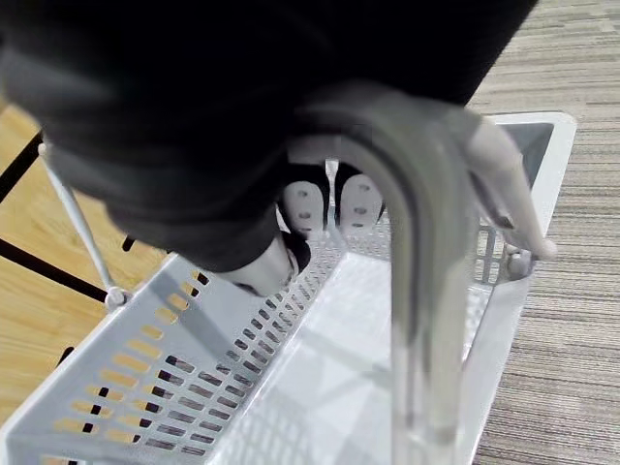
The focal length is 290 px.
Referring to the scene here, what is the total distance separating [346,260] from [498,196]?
1.031 ft

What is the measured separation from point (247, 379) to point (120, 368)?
15.4cm

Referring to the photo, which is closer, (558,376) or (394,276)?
(394,276)

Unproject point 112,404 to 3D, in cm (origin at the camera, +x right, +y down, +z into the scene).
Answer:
(-15.4, 13.1, 23.6)

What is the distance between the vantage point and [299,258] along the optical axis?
116 mm

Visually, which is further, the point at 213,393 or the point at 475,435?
the point at 213,393

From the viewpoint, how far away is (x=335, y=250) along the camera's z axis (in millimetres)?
395

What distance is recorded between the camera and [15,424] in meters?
0.182

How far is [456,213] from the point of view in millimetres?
59

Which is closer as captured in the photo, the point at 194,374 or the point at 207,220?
the point at 207,220

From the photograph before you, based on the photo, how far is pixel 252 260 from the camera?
0.090 metres

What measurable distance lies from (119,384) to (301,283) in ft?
0.680

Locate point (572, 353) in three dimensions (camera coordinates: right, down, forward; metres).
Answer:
(0.487, 0.198, 0.523)

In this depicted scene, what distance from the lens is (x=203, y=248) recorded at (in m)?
0.075

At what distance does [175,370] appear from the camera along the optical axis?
0.913 feet

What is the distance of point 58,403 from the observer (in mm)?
200

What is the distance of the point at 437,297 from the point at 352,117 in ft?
0.151

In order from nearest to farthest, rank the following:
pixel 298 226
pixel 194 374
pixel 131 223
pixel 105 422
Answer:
pixel 131 223 → pixel 298 226 → pixel 105 422 → pixel 194 374

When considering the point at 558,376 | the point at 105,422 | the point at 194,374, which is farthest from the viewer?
the point at 558,376

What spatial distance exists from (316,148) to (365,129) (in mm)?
13

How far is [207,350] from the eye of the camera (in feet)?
0.985

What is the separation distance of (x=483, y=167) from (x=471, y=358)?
0.096 meters

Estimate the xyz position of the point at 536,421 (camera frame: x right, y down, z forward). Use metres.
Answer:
(0.394, 0.301, 0.487)
